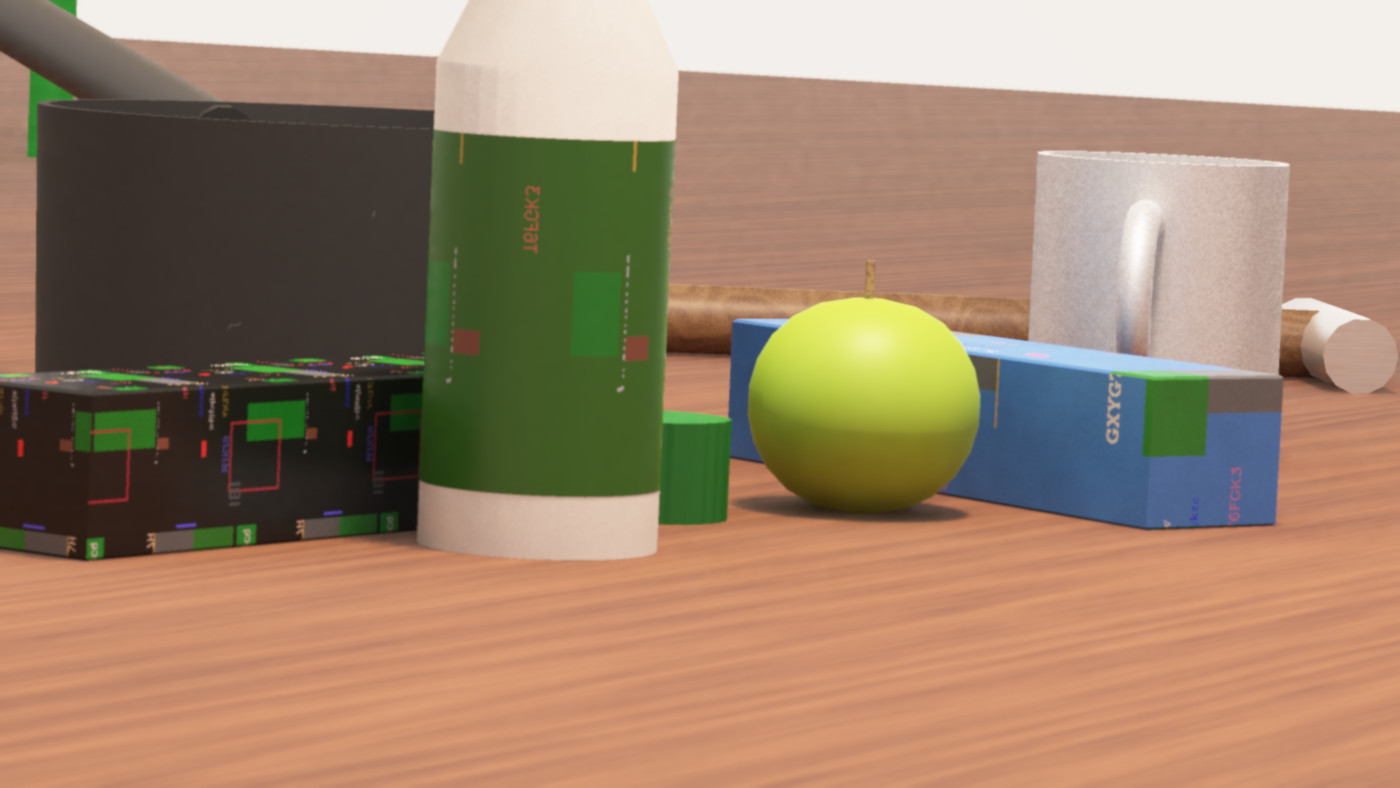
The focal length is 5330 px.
Does the box at (x=209, y=455) lie beyond 0.5m of the camera?
Yes
How far away from the viewer does the point at (x=490, y=391) sit? [meters] Tell me briefly.
The camera is 1.26m from the point at (x=490, y=391).
Which one's nearer, the point at (x=585, y=519) or the point at (x=791, y=248)? Tell me briefly.
The nearer one is the point at (x=585, y=519).
Hey, which is nearer the camera, the point at (x=198, y=691) or the point at (x=880, y=402)? Tell me briefly.
The point at (x=198, y=691) is the nearer one.
Please give distance of the box at (x=209, y=455) from the point at (x=585, y=519). [meters] Tell me briefly.
About 0.09m.
Hey, which is nearer the camera, the point at (x=629, y=420) or the point at (x=671, y=295)? Tell me briefly.
That's the point at (x=629, y=420).
